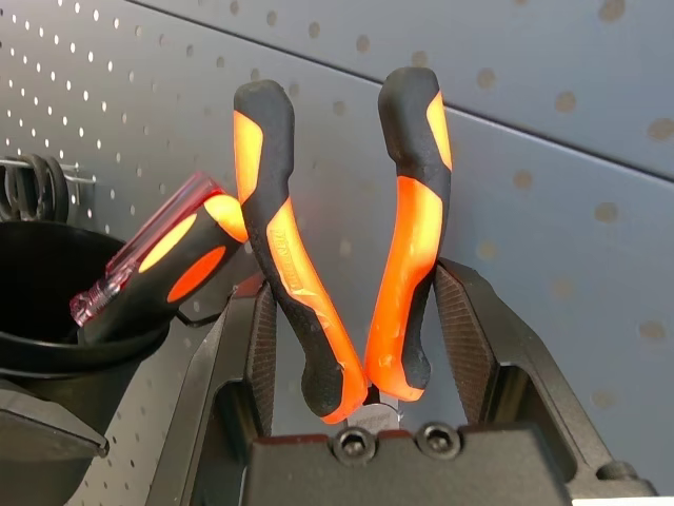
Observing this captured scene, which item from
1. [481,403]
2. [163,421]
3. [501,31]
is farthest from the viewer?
[163,421]

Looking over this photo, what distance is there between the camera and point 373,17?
0.534 feet

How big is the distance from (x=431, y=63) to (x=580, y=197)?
0.231 ft

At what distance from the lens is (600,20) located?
0.122m

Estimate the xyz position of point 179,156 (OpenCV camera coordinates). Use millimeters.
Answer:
(-89, -56, 242)

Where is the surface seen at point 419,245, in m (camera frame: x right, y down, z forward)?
(0.027, -0.002, 0.127)

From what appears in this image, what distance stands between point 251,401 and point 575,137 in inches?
4.82

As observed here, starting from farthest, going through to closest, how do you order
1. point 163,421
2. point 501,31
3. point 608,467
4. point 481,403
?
point 163,421 → point 501,31 → point 481,403 → point 608,467

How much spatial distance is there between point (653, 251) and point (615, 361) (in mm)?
35

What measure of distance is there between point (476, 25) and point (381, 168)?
0.059 meters

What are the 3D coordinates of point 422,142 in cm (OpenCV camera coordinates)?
(2.7, -3.2, 12.1)

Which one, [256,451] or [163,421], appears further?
[163,421]

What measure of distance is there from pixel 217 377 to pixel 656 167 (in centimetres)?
13.2

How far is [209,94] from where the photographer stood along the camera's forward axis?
223 millimetres

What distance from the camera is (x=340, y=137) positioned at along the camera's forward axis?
0.177m

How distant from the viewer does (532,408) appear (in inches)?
3.48

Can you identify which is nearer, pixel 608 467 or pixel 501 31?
pixel 608 467

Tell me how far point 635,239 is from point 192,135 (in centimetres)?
21.2

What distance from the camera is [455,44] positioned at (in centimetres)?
14.6

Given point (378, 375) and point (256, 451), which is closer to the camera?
point (256, 451)

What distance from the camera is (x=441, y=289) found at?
0.132 meters

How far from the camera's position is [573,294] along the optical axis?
133mm

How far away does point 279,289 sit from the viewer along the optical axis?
4.89 inches
